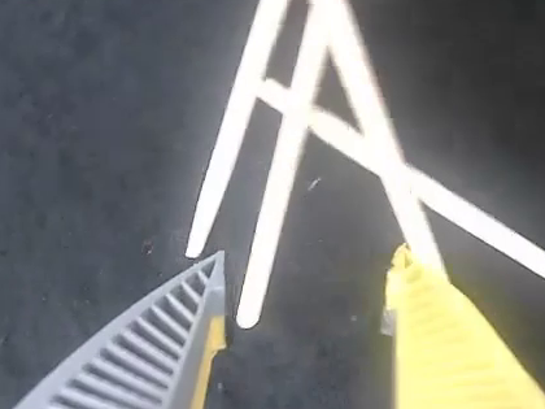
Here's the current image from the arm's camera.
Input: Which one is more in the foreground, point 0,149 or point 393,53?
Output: point 393,53
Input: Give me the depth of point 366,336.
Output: roughly 6.6 in
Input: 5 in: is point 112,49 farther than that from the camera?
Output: yes
